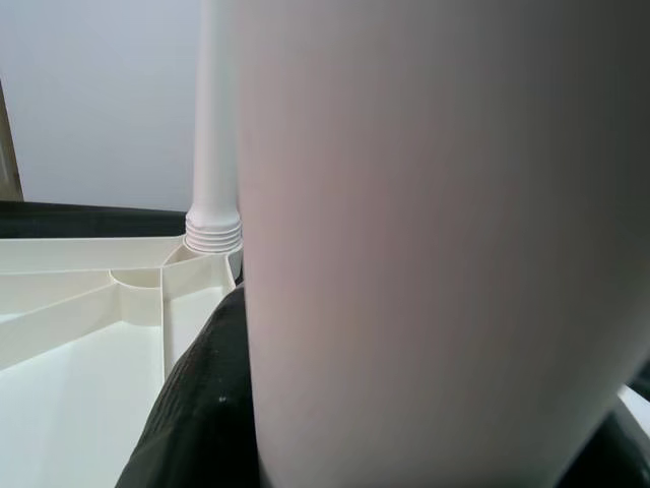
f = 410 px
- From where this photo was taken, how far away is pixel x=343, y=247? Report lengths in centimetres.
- Approximately 6 centimetres.
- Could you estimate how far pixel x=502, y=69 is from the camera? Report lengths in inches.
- Depth: 2 inches.
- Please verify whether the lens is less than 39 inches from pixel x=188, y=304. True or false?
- True.
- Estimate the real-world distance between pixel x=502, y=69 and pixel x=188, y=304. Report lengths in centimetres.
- Best guess: 42 centimetres.
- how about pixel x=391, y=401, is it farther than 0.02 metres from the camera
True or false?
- True.
